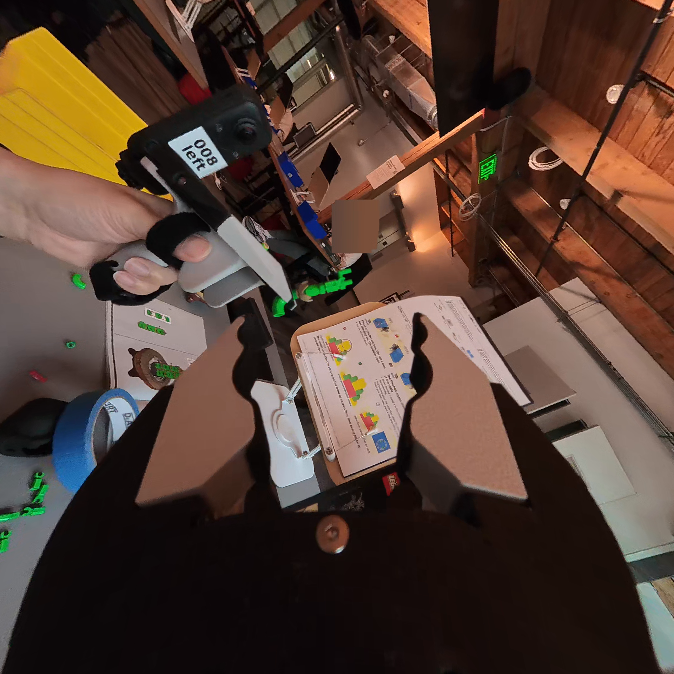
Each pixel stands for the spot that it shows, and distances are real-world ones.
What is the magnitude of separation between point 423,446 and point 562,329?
16.628 feet

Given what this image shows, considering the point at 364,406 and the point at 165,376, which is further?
the point at 364,406

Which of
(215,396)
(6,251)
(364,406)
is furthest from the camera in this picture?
(364,406)

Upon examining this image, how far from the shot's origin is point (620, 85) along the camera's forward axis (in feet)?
7.060

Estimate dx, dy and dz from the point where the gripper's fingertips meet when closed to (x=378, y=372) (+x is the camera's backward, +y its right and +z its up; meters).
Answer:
(-0.399, 0.082, -0.082)

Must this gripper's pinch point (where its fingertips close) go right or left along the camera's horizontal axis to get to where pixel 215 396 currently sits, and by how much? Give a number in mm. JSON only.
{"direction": "left", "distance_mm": 34}

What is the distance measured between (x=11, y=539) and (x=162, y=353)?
26.2cm

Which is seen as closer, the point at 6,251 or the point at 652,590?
the point at 6,251

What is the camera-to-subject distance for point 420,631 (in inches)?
1.57

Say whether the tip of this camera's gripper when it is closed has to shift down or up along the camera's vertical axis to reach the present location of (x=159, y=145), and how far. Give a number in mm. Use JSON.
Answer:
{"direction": "up", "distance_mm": 119}

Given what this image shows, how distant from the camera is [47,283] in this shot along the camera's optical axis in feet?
1.155

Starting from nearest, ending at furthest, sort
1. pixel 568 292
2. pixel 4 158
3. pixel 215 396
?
pixel 215 396 → pixel 4 158 → pixel 568 292

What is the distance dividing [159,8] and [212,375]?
2019 mm

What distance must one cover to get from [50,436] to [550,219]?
5.037 m

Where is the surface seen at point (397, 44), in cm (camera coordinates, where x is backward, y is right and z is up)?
(-472.7, 101.8, 489.1)

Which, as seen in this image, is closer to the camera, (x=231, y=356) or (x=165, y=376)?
(x=231, y=356)

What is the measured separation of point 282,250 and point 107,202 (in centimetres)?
299.6

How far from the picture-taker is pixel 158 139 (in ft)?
0.715

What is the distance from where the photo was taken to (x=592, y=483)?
3396 millimetres

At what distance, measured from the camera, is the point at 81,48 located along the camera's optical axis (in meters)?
1.233

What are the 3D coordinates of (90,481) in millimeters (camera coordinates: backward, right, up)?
(-62, -54, -32)

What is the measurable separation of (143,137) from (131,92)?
3.244m

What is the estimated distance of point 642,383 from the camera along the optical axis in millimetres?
3487

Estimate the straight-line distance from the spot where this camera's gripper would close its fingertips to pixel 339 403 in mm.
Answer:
402

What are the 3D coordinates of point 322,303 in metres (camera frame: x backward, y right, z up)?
(-4.632, -0.244, 0.543)

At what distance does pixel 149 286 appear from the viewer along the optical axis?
225mm

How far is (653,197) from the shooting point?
7.811ft
